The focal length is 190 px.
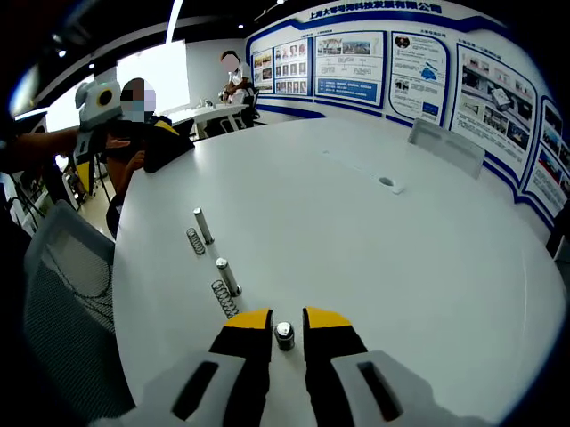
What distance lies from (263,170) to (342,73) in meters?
2.42

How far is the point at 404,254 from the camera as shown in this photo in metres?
0.24

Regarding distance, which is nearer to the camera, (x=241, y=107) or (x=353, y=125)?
(x=353, y=125)

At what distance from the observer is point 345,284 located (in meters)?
0.21

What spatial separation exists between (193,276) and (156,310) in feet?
0.24

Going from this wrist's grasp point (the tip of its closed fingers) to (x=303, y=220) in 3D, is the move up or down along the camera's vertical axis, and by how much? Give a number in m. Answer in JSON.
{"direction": "up", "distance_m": 0.061}

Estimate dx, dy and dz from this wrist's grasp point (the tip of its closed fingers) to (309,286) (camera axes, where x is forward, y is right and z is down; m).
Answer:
(0.085, 0.021, 0.017)

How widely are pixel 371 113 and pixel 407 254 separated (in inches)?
89.43

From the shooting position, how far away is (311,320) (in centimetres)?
8.6

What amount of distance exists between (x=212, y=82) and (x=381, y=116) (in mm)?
3712

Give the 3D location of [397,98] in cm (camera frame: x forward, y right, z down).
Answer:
(147.5, 119.7, -133.5)

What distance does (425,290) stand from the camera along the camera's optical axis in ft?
0.62

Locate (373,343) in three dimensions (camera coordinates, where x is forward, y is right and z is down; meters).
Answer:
(0.150, 0.089, 0.130)

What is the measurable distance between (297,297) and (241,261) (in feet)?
0.29

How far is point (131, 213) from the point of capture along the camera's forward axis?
0.33 meters

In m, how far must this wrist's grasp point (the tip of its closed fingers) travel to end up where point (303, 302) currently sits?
0.08

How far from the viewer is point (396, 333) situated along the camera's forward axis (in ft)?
0.51

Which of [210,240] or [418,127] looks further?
[418,127]

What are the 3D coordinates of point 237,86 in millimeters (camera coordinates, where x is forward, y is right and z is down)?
(2056, -707, -1851)

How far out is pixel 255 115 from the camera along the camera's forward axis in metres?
2.79

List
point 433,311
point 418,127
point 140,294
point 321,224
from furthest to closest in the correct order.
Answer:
point 418,127
point 321,224
point 140,294
point 433,311

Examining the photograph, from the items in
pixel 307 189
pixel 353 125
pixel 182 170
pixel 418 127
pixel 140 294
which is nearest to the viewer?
pixel 140 294

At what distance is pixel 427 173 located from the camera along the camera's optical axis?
1.571ft

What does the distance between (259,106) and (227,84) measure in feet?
5.58

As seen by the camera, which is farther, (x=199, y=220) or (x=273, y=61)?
(x=273, y=61)

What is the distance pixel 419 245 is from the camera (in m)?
0.25

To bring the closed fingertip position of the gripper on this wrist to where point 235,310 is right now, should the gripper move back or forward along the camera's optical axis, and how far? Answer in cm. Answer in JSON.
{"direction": "forward", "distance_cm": 5.8}
